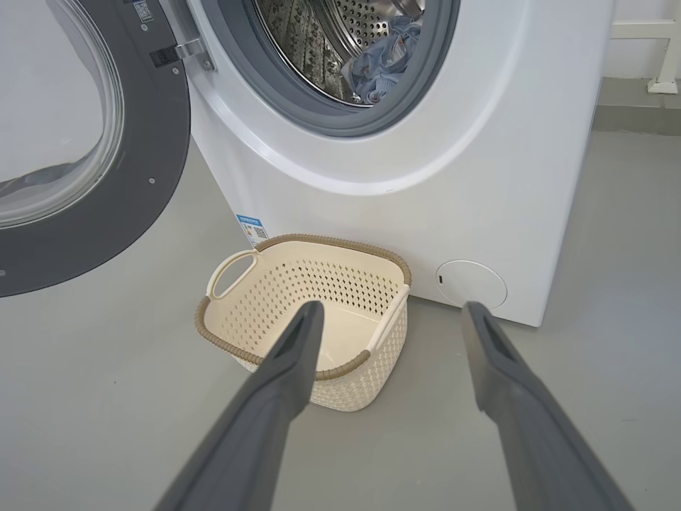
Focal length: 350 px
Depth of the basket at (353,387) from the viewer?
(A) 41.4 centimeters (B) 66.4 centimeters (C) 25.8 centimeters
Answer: (A)
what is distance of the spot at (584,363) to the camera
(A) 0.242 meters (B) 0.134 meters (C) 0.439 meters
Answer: (C)
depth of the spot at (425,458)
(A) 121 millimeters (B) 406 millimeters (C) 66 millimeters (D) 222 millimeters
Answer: (B)
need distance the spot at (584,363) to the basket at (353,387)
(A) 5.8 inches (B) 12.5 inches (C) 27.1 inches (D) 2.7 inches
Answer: (B)
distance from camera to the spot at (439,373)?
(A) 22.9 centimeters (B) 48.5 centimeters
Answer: (B)
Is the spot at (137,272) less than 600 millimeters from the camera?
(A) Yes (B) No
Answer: (B)
